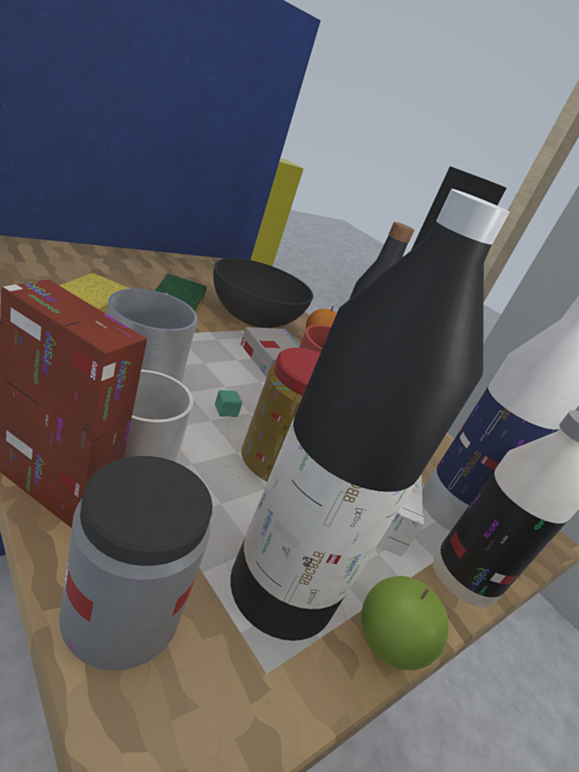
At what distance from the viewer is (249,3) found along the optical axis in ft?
2.50

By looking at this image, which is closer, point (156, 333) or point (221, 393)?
point (156, 333)

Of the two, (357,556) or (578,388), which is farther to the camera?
(578,388)

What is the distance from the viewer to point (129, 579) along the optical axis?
24.7 centimetres

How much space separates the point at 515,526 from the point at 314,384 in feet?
0.77

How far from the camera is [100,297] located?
2.039 ft

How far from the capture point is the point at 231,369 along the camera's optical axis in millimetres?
646

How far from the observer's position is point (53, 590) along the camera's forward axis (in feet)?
1.07

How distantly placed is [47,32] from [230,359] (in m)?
0.51

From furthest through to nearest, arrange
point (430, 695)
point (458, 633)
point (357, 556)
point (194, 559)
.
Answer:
point (430, 695), point (458, 633), point (357, 556), point (194, 559)

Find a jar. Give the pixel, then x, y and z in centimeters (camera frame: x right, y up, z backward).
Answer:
(133, 560), at (-8.0, -8.9, -24.4)

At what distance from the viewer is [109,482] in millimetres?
269

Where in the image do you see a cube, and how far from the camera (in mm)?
(228, 403), 542 mm

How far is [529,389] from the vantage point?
0.43 metres

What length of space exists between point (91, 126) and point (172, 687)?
77.1 centimetres

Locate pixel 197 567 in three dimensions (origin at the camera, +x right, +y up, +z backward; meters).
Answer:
(-0.054, -0.107, -0.283)

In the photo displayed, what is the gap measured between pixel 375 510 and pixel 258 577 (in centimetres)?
10.5

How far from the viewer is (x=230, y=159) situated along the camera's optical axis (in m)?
0.90

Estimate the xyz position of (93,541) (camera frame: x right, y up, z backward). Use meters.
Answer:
(-0.100, -0.080, -0.247)
